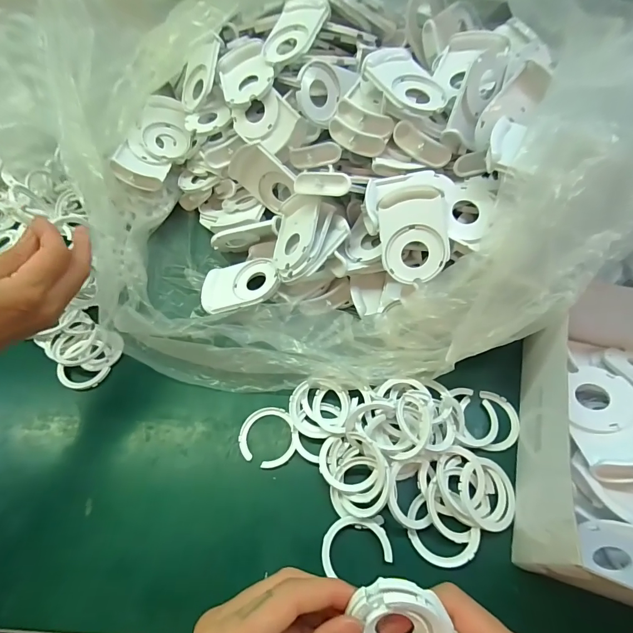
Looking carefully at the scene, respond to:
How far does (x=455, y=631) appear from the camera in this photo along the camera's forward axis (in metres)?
0.203

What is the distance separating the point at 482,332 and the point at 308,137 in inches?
10.52

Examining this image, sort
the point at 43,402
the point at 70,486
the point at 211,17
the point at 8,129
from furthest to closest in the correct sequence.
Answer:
the point at 8,129, the point at 211,17, the point at 43,402, the point at 70,486

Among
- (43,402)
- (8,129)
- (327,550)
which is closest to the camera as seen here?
(327,550)

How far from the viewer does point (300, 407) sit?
0.341m

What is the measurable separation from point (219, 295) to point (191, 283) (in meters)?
0.051

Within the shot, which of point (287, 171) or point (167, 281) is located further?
point (167, 281)

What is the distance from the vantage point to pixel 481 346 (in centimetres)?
29.5

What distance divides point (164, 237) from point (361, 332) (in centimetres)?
28.0

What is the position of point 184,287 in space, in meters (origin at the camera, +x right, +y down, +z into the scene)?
(-0.148, -0.033, 0.426)

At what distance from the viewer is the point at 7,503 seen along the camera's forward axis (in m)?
0.313

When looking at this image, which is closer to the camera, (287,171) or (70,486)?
(70,486)

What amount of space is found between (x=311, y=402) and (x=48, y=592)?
239 mm

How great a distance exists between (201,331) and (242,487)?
0.465 ft

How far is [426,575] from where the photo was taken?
27.1cm

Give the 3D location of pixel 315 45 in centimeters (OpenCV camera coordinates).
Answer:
(-0.1, -30.5, 42.7)

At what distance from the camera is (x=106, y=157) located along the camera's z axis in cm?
42.8

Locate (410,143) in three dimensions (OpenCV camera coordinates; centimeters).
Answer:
(8.7, -16.1, 35.3)

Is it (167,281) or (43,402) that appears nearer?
(43,402)

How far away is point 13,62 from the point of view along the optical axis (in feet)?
1.691

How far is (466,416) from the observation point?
1.102ft

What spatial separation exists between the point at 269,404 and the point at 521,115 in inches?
13.45

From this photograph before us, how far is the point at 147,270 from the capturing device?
1.431 feet
